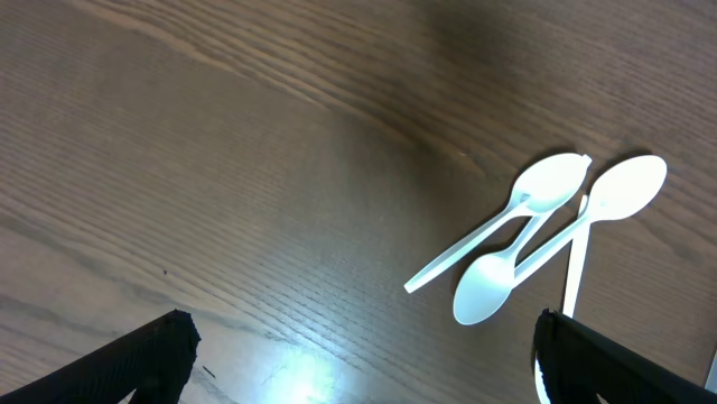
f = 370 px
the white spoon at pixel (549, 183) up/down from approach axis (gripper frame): 1.6 inches down
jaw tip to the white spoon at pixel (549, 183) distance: 9.8 inches
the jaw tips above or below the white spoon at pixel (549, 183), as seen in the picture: below
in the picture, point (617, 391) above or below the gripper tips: below
